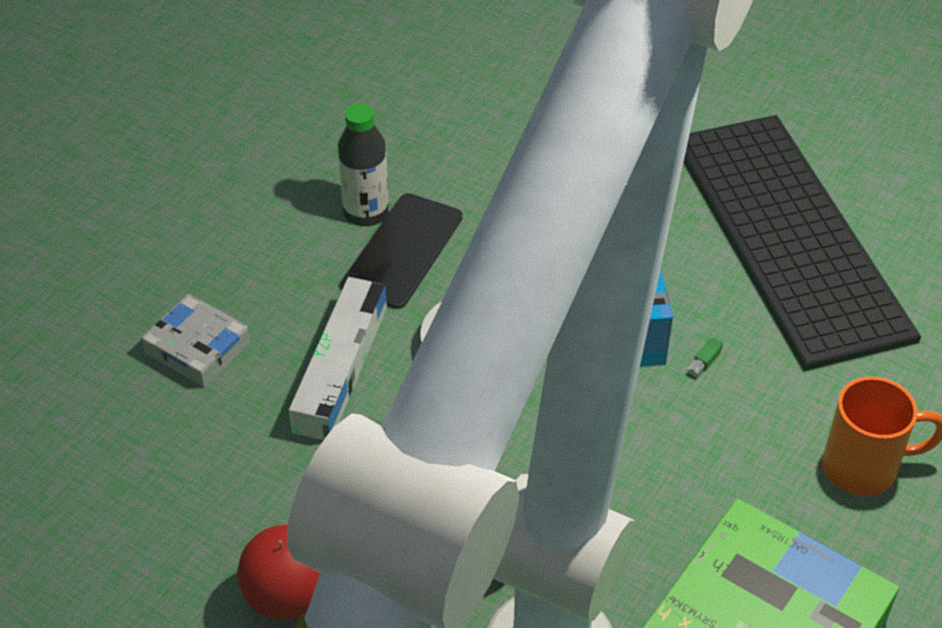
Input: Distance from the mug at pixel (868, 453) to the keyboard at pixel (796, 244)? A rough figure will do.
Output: 0.3 meters
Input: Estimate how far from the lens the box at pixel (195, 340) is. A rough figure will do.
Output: 1.6 meters
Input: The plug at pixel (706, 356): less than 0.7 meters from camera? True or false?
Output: False
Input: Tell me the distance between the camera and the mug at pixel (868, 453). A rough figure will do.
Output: 1.5 meters
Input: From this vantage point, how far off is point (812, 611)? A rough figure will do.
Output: 1.4 meters
